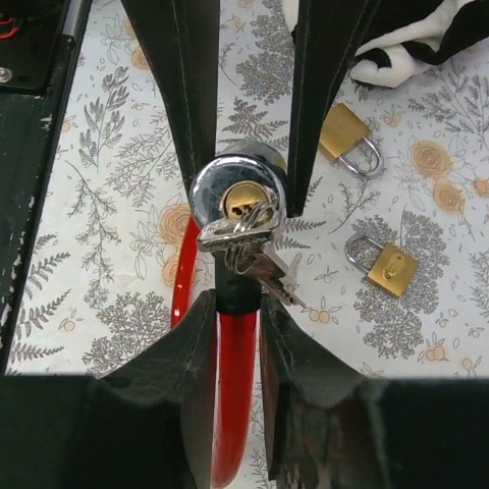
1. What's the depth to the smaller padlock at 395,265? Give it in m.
0.356
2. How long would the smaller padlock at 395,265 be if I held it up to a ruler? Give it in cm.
5.9
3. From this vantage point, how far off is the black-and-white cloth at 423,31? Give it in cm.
39.0
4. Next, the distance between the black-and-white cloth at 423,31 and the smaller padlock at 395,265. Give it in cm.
21.4
